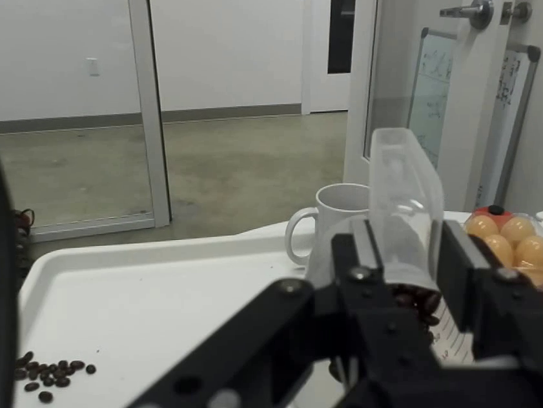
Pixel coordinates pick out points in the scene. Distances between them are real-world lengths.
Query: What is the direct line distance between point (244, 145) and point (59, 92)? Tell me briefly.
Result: roughly 1.17 m
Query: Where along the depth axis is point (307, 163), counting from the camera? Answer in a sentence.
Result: The camera is 2.84 m from point (307, 163).
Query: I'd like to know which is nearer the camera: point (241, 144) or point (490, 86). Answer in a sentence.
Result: That would be point (490, 86).
